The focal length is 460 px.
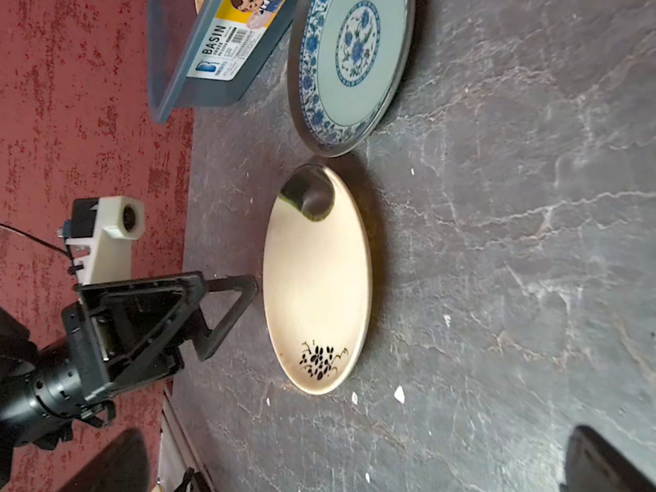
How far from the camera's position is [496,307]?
21.3 cm

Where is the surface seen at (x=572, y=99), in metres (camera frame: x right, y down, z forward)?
(0.100, -0.057, 0.178)

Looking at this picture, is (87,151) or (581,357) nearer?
(581,357)

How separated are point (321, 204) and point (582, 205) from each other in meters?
0.198

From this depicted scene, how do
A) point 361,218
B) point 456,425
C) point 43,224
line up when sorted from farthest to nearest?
1. point 43,224
2. point 361,218
3. point 456,425

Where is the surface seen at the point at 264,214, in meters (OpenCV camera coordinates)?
(-0.060, -0.031, 0.446)

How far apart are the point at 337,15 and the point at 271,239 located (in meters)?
0.178

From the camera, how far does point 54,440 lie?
0.370 meters

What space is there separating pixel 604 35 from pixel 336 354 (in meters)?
0.238

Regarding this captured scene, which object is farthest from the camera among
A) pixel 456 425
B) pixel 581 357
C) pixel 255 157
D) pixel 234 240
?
pixel 234 240

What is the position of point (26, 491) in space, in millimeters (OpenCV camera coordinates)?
(-428, 322, 708)

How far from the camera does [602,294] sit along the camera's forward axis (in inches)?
6.74

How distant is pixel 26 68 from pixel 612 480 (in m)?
0.741

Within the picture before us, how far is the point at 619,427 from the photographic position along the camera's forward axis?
0.551 feet

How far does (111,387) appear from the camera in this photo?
0.303 metres

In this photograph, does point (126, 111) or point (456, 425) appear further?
point (126, 111)

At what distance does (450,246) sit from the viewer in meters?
0.238

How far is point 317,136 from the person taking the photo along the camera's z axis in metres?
0.337

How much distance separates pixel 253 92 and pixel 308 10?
0.472 feet

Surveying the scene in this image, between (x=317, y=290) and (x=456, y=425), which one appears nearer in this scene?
(x=456, y=425)

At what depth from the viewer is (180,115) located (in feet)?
2.354

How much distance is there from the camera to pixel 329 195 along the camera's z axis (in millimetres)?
331

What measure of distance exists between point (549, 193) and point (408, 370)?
12.6 cm
